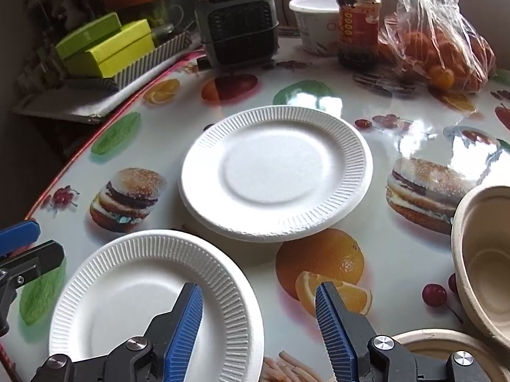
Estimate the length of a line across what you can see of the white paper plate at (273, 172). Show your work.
Physical size ≈ 16.9 cm
Edge pixels: (181, 173), (372, 173)
Apparent size = 372 - 181 = 191 px
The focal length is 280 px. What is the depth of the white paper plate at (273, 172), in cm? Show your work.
Depth = focal length · physical size / apparent size = 280 · 16.9 / 191 = 24.8 cm
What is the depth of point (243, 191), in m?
0.245
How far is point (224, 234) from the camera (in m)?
0.210
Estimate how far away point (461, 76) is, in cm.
27.8
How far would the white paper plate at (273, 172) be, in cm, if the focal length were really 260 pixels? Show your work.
Depth = focal length · physical size / apparent size = 260 · 16.9 / 191 = 23.0 cm
